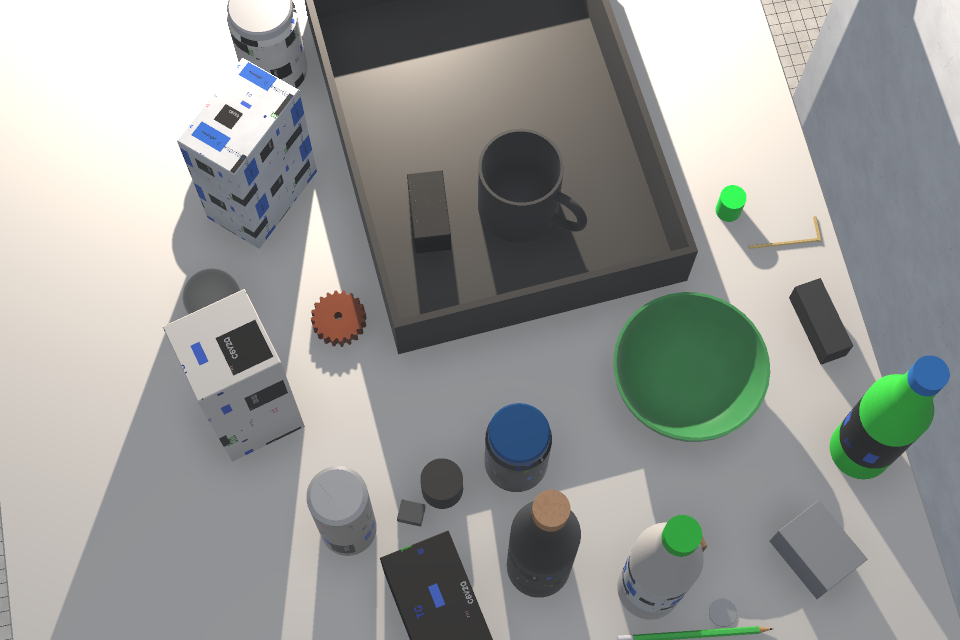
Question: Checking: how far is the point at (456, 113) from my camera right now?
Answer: 1.53 meters

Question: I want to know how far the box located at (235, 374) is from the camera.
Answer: 1.23 meters

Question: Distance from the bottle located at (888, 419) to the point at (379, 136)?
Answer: 0.60 meters

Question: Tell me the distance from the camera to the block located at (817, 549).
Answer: 1.33 meters

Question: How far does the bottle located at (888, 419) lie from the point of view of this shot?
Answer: 1.26 meters

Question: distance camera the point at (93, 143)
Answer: 1.52 meters

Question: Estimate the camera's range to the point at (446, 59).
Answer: 1.55 meters

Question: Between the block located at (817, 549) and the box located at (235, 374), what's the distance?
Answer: 0.55 meters

